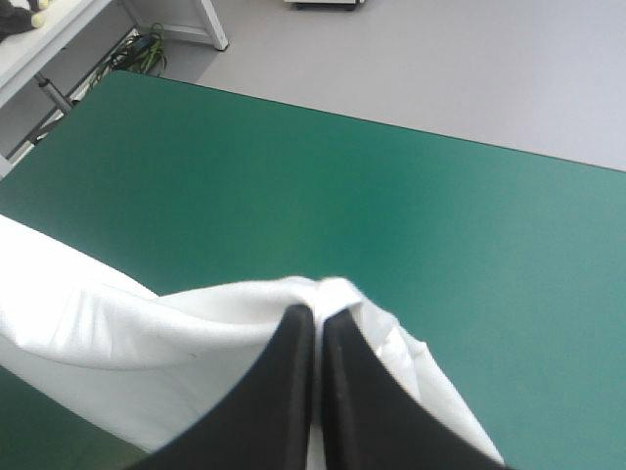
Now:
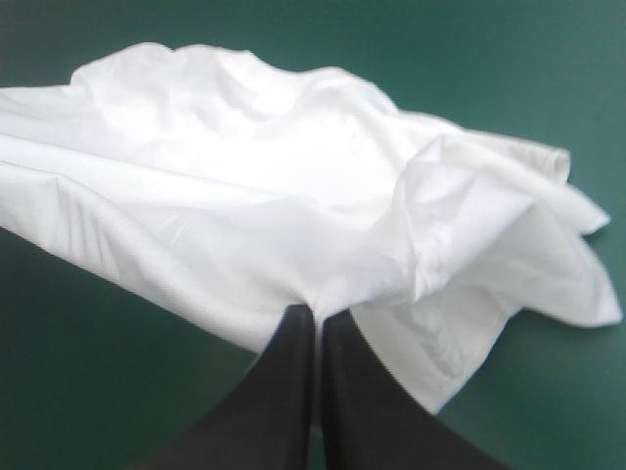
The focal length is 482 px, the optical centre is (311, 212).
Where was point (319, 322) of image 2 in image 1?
on the gripper
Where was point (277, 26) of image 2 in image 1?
[392, 177]
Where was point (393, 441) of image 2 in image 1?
on the gripper
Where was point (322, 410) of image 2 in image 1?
on the gripper
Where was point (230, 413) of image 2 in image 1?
on the gripper
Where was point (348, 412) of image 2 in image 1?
on the gripper
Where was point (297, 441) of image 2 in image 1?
on the gripper
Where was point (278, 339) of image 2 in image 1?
on the gripper
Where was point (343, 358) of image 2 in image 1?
on the gripper
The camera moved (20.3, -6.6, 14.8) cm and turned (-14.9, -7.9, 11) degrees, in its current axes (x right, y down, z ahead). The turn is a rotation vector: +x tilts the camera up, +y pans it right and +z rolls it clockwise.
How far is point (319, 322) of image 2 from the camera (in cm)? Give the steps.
Match in image 1: it moves with the camera, so can't triangulate
Estimated depth ~ 10.7 cm
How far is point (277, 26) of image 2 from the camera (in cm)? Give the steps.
Match in image 1: (392, 177)
Lens distortion: small
Without the rotation = (392, 177) rotated by (14.9, 7.9, -11) degrees = (448, 19)
Parallax in x = 448 - 277 = 171 px
Pixels from centre = 448 - 311 = 137 px
Depth = (focal length * move right - pixels from centre * move ahead) / parallax = (482 * 20.3 - 137 * 14.8) / 171 = (9784.6 - 2027.6) / 171 = 7757 / 171 = 45.4 cm
